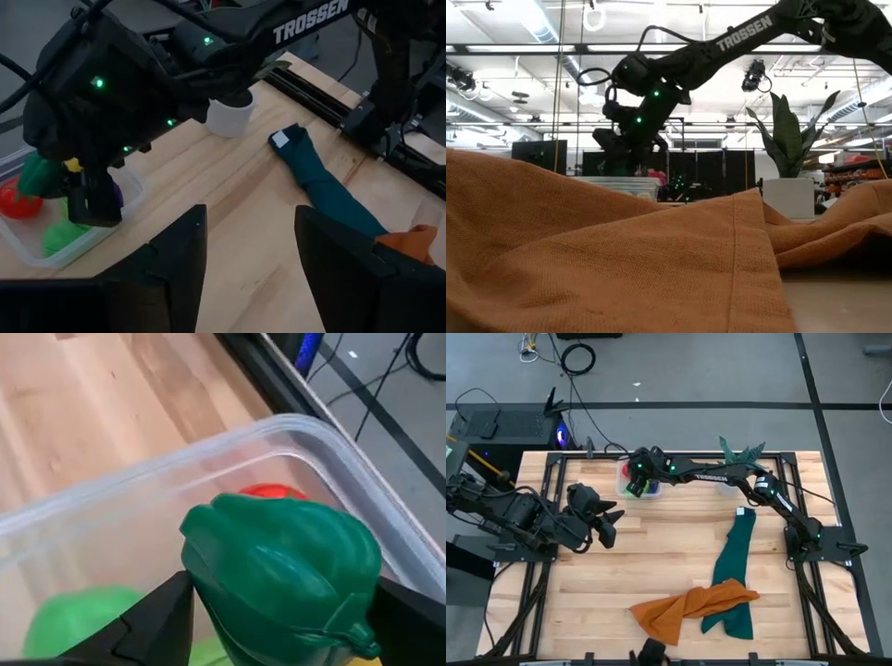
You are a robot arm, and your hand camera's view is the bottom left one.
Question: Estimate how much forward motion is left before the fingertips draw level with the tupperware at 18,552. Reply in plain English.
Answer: Roughly 2.6 centimeters ahead of the tips.

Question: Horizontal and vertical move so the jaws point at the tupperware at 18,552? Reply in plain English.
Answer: Jog 9.3 centimeters left and 0.0 centimeters up.

